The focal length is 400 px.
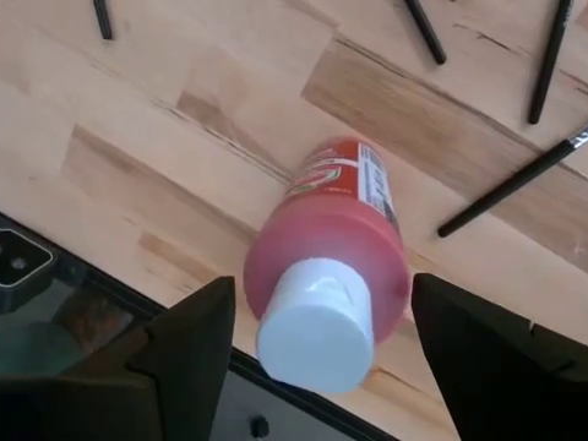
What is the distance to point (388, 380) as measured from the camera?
289 millimetres

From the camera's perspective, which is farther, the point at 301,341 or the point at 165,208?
the point at 165,208

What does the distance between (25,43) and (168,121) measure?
0.10 meters

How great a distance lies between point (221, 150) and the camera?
249 millimetres

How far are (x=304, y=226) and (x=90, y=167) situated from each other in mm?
215

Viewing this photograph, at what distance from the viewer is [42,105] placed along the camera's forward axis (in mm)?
258

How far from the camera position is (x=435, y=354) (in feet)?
0.31

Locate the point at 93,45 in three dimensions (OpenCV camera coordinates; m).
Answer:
(-0.121, -0.106, 0.239)

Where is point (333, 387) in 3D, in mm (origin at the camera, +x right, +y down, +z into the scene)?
(9, 39, 92)

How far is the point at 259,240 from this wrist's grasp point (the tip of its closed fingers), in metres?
0.03

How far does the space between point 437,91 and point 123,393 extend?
0.22 metres

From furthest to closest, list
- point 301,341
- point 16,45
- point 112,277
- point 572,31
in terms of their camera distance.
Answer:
point 112,277
point 16,45
point 572,31
point 301,341

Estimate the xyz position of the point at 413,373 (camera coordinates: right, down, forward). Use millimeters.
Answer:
(86, 109, 284)

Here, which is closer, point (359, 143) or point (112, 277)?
point (359, 143)

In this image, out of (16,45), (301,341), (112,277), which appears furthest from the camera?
(112,277)

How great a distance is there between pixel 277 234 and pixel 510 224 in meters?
0.18

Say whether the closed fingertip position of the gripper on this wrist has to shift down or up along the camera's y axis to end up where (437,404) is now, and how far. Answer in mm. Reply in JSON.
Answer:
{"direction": "down", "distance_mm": 117}

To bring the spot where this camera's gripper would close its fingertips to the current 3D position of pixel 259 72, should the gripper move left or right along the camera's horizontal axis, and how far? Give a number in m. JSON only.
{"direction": "left", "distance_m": 0.030}

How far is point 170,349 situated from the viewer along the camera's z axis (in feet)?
0.21

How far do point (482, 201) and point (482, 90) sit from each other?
6.3cm

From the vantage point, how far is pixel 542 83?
0.21 metres

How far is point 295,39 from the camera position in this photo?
22.0cm

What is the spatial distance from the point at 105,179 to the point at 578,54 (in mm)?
287

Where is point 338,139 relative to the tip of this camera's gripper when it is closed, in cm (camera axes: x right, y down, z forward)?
(1.6, -6.6, 12.1)

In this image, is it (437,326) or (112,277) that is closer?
(437,326)

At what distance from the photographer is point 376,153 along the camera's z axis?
0.735 feet

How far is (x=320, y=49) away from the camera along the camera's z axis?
8.65 inches
